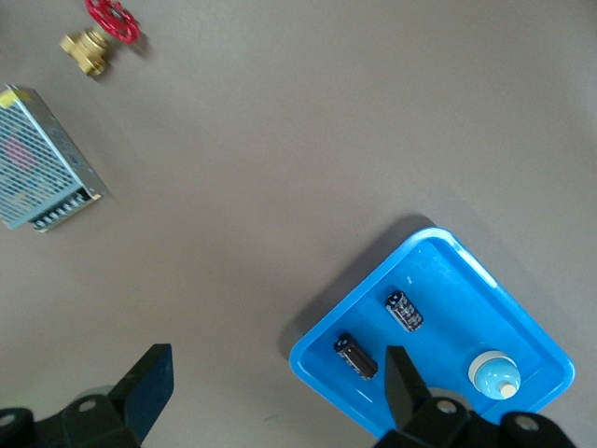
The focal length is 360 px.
Q: Looking at the gripper camera image, is the electrolytic capacitor @ (398, 303) narrower than 12 mm?
A: No.
Q: Express, in the camera's frame, the shift needed to bring the electrolytic capacitor @ (398, 303) to the location of the blue tray @ (473, 317): left/right, up/down, forward/back. Measure in mm.
A: Right: 114 mm, down: 29 mm, forward: 44 mm.
